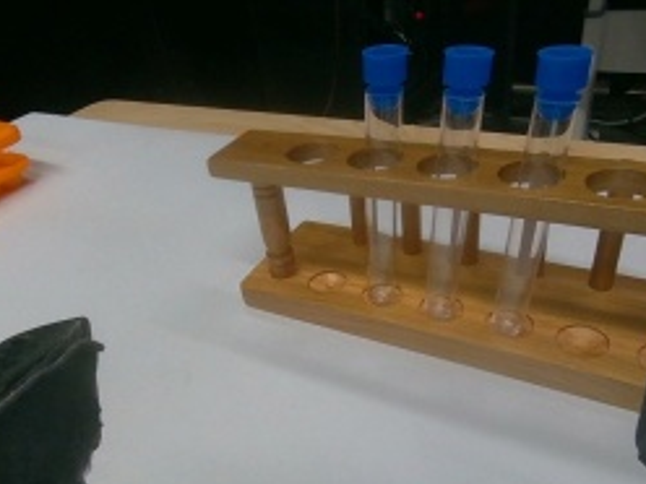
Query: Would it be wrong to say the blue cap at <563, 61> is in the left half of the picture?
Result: yes
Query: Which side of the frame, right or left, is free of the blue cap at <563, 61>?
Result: left
